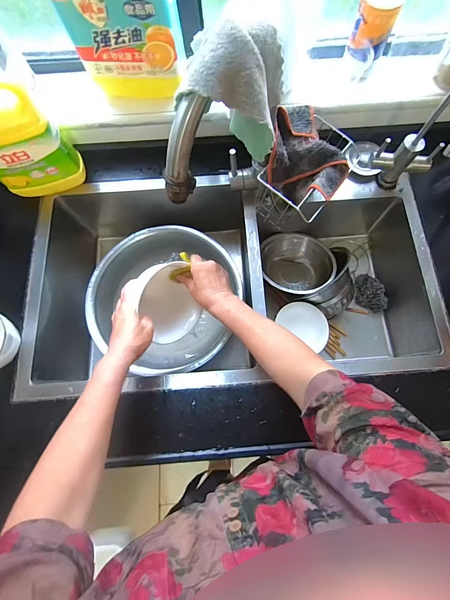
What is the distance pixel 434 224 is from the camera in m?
0.69

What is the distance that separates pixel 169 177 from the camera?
0.33 meters

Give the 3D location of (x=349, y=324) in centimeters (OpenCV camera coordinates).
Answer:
(30.0, 5.7, 72.3)

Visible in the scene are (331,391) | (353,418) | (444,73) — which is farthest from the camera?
(444,73)

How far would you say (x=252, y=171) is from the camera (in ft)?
1.84

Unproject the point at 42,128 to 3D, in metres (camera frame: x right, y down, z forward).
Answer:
(-0.295, -0.281, 0.496)

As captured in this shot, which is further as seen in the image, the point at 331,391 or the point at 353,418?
the point at 331,391

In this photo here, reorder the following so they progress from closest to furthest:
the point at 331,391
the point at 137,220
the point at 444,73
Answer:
1. the point at 331,391
2. the point at 444,73
3. the point at 137,220

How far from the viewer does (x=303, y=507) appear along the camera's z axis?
0.28m

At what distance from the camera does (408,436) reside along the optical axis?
28.8 centimetres

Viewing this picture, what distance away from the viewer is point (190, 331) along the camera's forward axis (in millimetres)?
612

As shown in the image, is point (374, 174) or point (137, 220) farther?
point (137, 220)

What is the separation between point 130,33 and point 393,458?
66.3 cm

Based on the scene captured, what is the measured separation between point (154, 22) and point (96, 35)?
0.338 ft

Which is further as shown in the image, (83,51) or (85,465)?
(83,51)

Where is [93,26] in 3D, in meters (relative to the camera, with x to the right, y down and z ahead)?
(-0.203, -0.425, 0.457)

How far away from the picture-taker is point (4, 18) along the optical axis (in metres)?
0.56

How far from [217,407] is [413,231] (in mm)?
509

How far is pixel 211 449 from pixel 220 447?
0.55 inches

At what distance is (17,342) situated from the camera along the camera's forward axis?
0.57 meters

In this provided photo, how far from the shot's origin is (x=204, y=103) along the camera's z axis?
281 millimetres

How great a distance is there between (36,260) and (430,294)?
0.76m

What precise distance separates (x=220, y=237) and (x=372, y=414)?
59.9cm
